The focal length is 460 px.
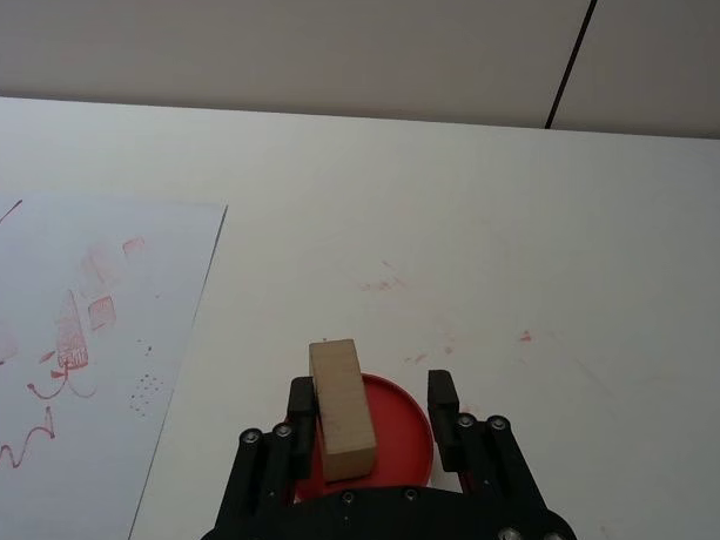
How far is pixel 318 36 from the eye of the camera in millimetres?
335

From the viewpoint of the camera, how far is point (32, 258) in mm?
261

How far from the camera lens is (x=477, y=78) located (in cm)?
35.2

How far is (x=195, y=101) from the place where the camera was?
37.8 centimetres

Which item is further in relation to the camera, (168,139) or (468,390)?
(168,139)

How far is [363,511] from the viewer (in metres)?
0.107

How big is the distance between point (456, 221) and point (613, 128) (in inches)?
7.31

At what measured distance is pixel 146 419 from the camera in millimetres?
214

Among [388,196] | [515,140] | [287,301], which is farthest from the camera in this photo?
[515,140]

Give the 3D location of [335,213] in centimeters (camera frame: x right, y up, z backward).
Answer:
(-1.6, 3.6, -29.7)

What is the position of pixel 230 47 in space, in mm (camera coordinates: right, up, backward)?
(-97, 167, -345)

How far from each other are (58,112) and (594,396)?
416 millimetres

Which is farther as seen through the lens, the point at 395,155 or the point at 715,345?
the point at 395,155

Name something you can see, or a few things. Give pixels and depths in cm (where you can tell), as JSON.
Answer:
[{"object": "table", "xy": [513, 202], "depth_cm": 31.1}, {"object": "stamp", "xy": [341, 409]}]

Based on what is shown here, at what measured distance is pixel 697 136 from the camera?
1.240 ft

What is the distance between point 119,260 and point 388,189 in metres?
0.172

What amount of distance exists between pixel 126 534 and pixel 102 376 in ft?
0.247

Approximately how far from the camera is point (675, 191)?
327 mm
